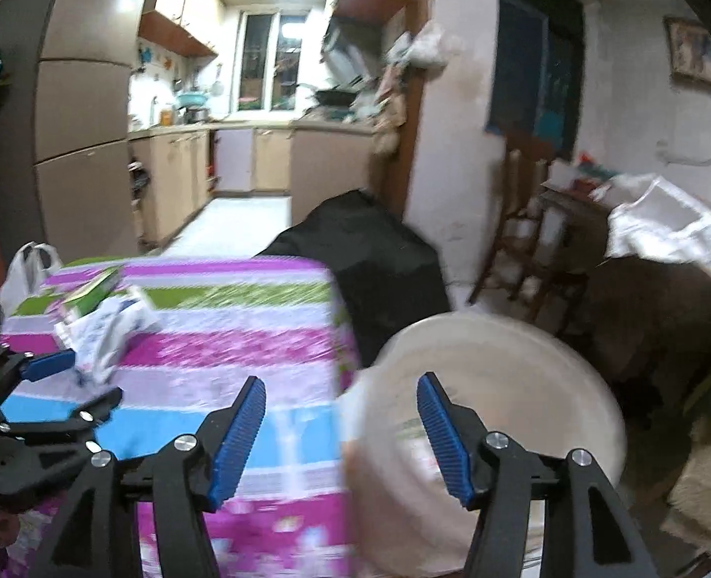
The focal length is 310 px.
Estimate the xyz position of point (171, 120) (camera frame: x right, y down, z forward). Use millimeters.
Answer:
(-1739, -1664, 2253)

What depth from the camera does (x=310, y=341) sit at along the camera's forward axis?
35.4cm

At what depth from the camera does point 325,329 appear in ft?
1.243

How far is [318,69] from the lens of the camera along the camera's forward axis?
2.840m

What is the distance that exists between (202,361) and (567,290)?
1590mm

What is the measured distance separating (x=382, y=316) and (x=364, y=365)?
190mm

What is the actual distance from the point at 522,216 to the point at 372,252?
0.822m

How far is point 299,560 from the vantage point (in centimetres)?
14.5

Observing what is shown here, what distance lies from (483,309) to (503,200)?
1.917ft

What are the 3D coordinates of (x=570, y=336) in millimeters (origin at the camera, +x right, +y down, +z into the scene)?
(898, 183, 1039)

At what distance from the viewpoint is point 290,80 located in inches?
115.60

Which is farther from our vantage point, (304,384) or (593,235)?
(593,235)

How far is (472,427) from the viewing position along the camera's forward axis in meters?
0.079

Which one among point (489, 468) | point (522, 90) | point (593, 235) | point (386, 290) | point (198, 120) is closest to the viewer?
point (489, 468)

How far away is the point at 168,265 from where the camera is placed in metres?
0.472

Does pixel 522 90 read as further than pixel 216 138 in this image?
No

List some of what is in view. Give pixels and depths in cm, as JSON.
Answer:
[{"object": "green-and-white carton", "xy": [92, 288], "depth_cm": 32.5}, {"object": "bucket", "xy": [536, 385], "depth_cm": 30.5}, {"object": "counter", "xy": [240, 327], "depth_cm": 35.7}]

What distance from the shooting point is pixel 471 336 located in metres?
0.333
